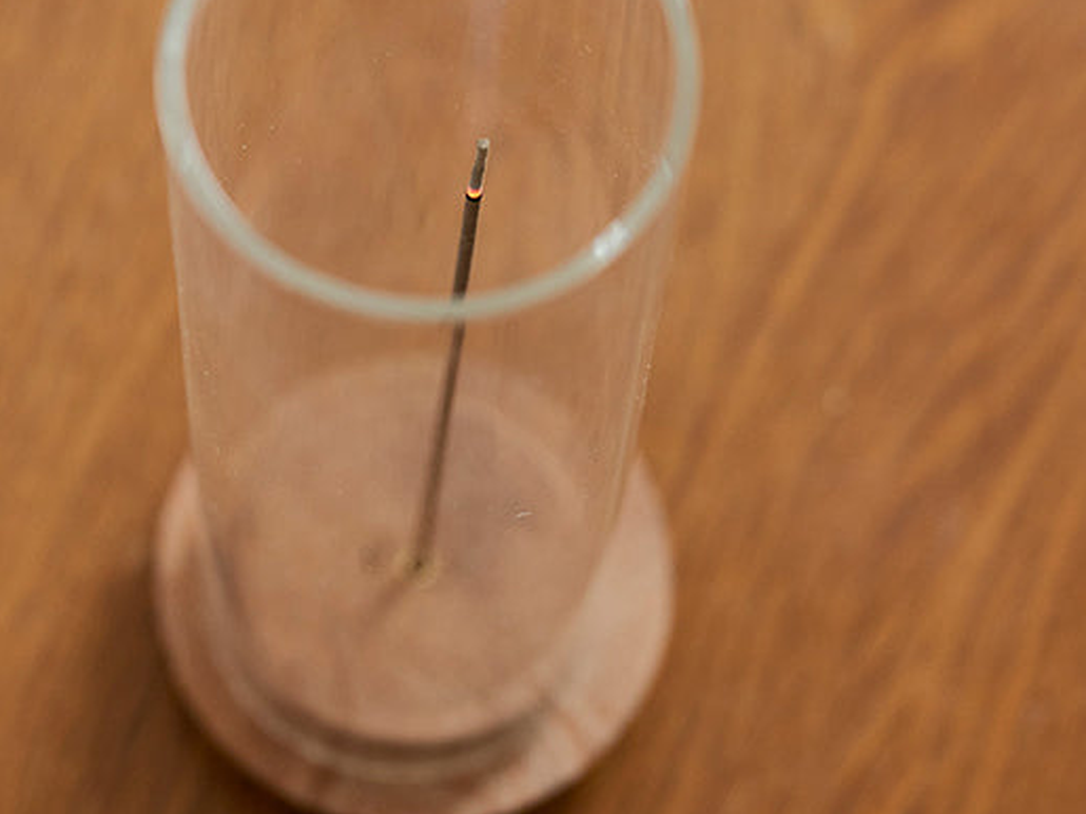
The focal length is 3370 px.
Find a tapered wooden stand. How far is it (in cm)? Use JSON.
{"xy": [530, 749], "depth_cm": 58.0}
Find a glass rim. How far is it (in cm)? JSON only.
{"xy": [382, 296], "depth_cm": 46.7}
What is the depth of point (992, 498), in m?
0.602
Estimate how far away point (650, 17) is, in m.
0.492
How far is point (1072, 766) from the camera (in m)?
0.585
